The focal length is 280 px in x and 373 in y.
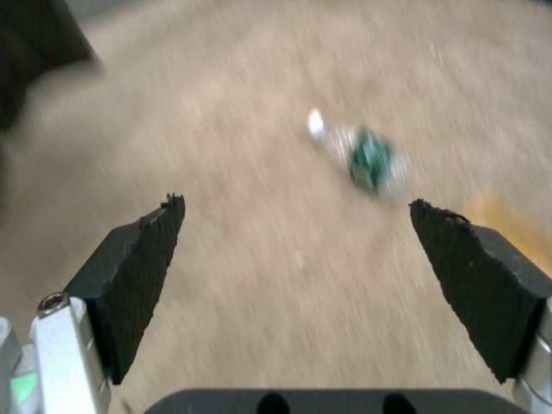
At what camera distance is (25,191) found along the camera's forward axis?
0.42 metres

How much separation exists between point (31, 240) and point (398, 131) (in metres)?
0.61

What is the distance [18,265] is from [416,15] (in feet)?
3.18

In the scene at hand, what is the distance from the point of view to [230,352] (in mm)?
330

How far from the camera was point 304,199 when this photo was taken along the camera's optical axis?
447 millimetres

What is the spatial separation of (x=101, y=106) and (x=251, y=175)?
0.31 meters

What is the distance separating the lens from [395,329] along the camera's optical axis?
35.5cm

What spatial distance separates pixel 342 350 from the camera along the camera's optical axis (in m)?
0.34

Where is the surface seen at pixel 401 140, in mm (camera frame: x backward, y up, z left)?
(-532, 96, -237)

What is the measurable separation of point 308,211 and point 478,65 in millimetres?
572

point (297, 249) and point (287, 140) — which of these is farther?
point (287, 140)

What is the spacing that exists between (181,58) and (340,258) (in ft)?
1.55

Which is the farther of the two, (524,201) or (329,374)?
(524,201)

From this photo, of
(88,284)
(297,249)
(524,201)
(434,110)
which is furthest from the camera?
(434,110)

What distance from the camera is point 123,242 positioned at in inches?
3.44

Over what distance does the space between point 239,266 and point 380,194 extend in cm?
24.8

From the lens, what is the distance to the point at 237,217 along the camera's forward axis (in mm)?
422

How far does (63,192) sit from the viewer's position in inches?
16.73

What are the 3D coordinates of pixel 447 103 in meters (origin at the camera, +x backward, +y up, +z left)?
(-0.598, 0.168, -0.365)

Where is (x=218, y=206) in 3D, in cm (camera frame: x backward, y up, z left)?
(-43.0, 0.2, 8.9)

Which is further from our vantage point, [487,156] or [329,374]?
[487,156]

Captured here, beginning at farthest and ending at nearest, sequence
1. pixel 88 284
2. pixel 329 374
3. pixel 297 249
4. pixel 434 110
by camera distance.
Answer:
pixel 434 110 > pixel 297 249 > pixel 329 374 > pixel 88 284

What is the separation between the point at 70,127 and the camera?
0.49 meters
